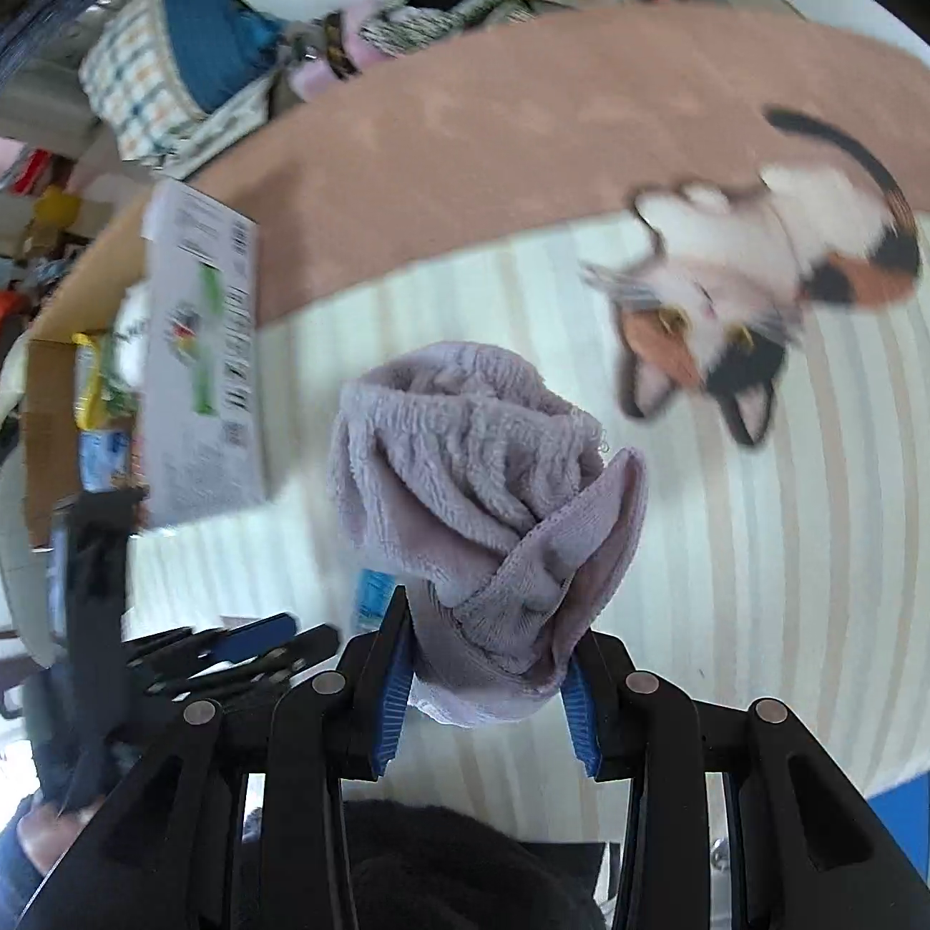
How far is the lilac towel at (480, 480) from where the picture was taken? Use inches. 3.2 inches.
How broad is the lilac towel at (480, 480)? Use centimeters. 5.6 centimeters.
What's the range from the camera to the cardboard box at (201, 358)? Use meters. 0.247 meters.
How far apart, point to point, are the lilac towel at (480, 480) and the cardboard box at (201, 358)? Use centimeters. 26.6 centimeters.
